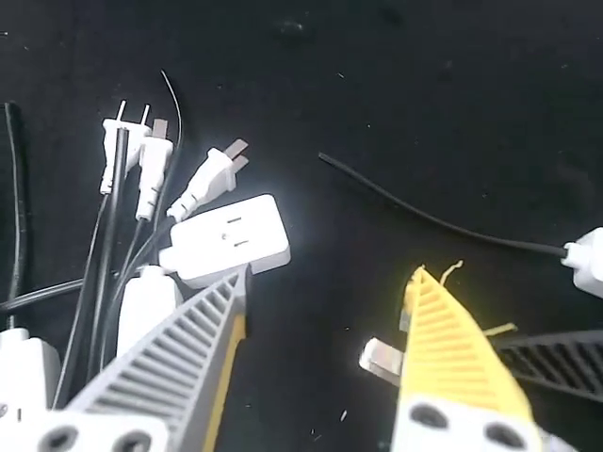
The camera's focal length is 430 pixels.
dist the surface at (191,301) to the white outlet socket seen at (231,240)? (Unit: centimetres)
roughly 7.9 centimetres
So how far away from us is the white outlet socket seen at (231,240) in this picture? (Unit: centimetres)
About 18.7 centimetres from the camera.
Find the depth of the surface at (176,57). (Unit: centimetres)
Maybe 26.8 centimetres.
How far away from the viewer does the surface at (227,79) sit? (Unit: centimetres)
Approximately 26.2 centimetres.
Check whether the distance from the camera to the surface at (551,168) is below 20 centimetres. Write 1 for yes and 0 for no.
0
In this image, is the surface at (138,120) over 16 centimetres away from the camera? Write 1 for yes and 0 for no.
1
